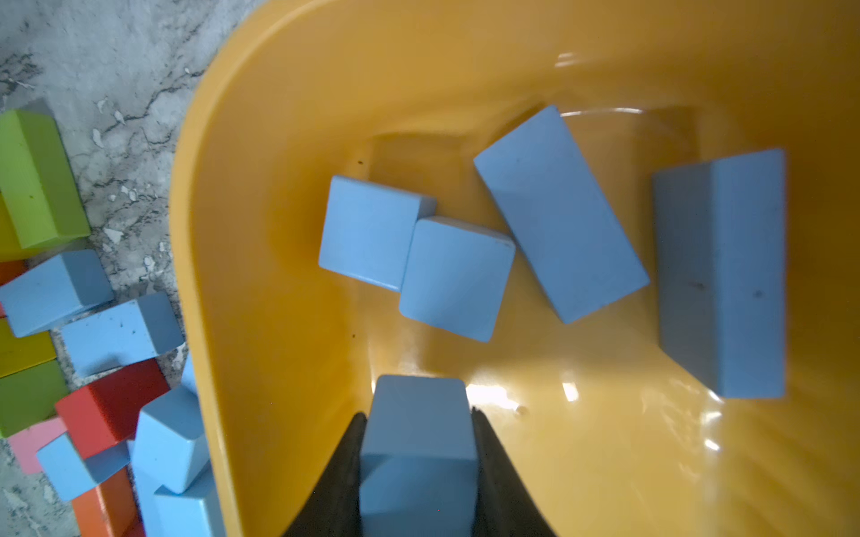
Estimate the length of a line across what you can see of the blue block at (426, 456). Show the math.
Real size ~ 2.8 cm
Endpoints: (359, 455), (479, 458)
Size in pixels = sqrt((479 - 359)**2 + (458 - 455)**2) = 120 px
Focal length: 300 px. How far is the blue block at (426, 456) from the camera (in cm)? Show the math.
Depth = focal length * real size / size in pixels = 300 * 2.8 / 120 = 7.0 cm
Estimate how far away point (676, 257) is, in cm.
9.3
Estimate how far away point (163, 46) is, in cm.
14.0
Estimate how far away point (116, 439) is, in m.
0.145
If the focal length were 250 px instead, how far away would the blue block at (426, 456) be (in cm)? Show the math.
Depth = focal length * real size / size in pixels = 250 * 2.8 / 120 = 5.8 cm
